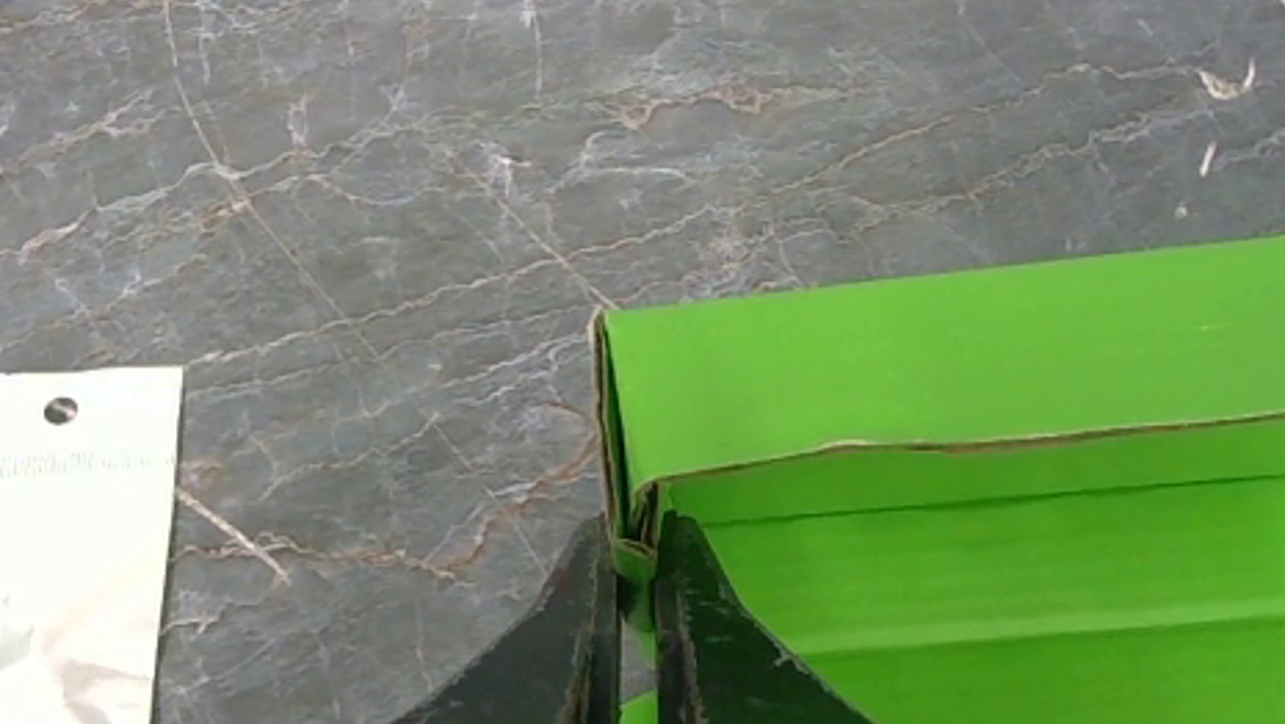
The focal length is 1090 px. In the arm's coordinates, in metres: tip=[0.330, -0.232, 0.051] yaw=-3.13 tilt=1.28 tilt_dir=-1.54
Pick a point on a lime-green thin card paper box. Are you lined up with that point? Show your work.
Lime-green thin card paper box: at (1103, 507)
Going straight down, the gripper lands at: (641, 553)
Gap right in the image ~ 0.074 m
Gap up in the image ~ 0.015 m
Image right, in the arm's axes = (cos(yaw), sin(yaw)) = (cos(-3.13), sin(-3.13)) = (-1.000, -0.012)
Image up, in the arm's axes = (-sin(yaw), cos(yaw)) = (0.012, -1.000)
Move = gap right * image right + gap up * image up = 0.074 * (-1.000, -0.012) + 0.015 * (0.012, -1.000) = (-0.074, -0.016) m
Goal = tip + move = (0.330, -0.232) + (-0.074, -0.016) = (0.256, -0.248) m
Length of the move = sqrt((-0.074)**2 + (-0.016)**2) = 0.076 m
Lined up (within 0.02 m)? 0.076 >= 0.02, so no
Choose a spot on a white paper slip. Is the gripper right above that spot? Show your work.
White paper slip: at (48, 507)
Going straight down, the gripper lands at: (641, 553)
Gap right in the image ~ -0.113 m
Gap up in the image ~ 0.022 m
Image right, in the arm's axes = (cos(yaw), sin(yaw)) = (cos(-3.13), sin(-3.13)) = (-1.000, -0.012)
Image up, in the arm's axes = (-sin(yaw), cos(yaw)) = (0.012, -1.000)
Move = gap right * image right + gap up * image up = -0.113 * (-1.000, -0.012) + 0.022 * (0.012, -1.000) = (0.113, -0.021) m
Goal = tip + move = (0.330, -0.232) + (0.113, -0.021) = (0.443, -0.253) m
Length of the move = sqrt(0.113**2 + (-0.021)**2) = 0.115 m
Lined up (within 0.02 m)? 0.115 >= 0.02, so no
